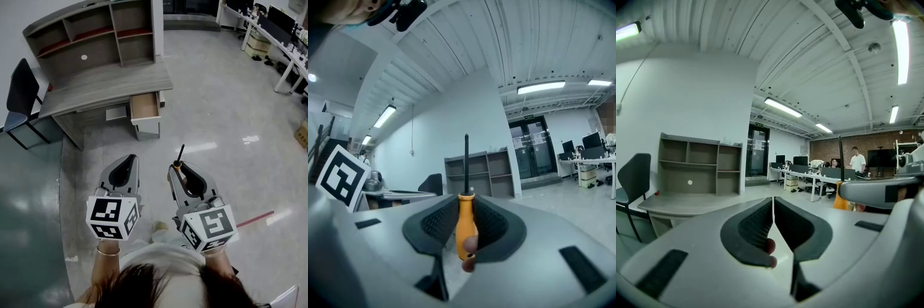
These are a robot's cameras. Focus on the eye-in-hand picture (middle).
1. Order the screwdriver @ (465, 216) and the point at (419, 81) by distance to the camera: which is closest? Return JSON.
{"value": "screwdriver @ (465, 216)"}
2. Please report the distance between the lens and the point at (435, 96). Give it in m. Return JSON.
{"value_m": 1.730}
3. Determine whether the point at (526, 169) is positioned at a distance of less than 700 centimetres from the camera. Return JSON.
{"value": true}
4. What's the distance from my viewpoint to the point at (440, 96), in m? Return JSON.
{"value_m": 1.651}
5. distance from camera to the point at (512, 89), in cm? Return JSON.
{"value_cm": 165.1}
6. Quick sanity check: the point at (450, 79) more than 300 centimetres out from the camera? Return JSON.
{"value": false}
